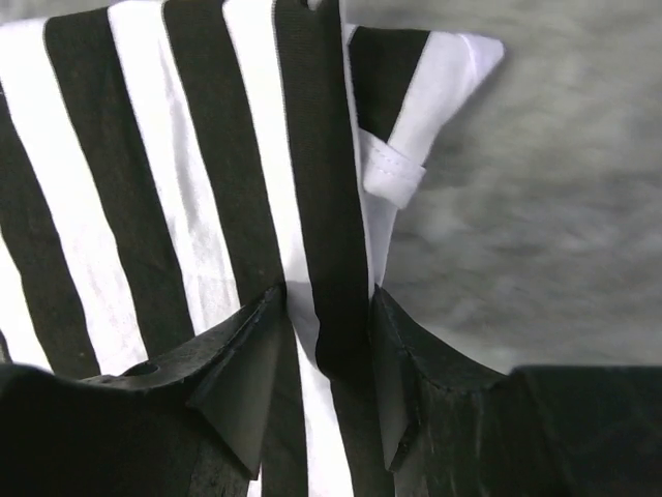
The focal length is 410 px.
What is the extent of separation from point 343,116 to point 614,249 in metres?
0.09

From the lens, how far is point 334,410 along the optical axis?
147 mm

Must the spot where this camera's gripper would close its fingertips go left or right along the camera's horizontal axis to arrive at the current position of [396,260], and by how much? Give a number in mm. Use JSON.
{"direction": "right", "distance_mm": 26}

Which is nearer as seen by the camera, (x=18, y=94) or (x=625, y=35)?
(x=625, y=35)

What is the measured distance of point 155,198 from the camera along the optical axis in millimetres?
153

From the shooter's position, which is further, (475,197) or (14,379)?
(475,197)

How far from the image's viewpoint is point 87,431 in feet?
0.14

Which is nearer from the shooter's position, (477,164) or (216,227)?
(477,164)

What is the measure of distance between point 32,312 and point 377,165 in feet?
0.62

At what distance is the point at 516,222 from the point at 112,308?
0.557 ft

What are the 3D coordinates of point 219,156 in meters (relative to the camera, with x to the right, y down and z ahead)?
(-0.040, -0.030, 0.134)

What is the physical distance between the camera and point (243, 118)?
4.93 inches

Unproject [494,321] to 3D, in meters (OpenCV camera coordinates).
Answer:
(0.053, 0.026, 0.139)

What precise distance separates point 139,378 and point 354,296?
7.4cm

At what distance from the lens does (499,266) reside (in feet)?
0.43

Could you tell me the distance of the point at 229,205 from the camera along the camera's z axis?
0.14 meters

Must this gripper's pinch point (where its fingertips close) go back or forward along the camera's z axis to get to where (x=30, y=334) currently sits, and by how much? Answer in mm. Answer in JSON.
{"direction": "forward", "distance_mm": 53}

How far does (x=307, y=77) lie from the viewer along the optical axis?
0.369 ft

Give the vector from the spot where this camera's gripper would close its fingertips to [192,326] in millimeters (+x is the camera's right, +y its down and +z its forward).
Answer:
(-55, 15, 18)

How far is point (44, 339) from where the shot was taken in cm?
19.9

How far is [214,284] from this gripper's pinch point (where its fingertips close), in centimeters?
4.2

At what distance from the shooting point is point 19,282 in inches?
7.55

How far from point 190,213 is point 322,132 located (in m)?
0.06

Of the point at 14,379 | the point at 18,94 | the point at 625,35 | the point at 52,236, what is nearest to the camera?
the point at 14,379

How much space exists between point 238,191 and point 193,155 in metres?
0.02

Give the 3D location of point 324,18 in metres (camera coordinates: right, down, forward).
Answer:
(-0.004, -0.062, 0.111)

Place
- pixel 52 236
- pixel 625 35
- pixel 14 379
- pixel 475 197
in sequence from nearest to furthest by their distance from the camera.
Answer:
1. pixel 14 379
2. pixel 625 35
3. pixel 475 197
4. pixel 52 236
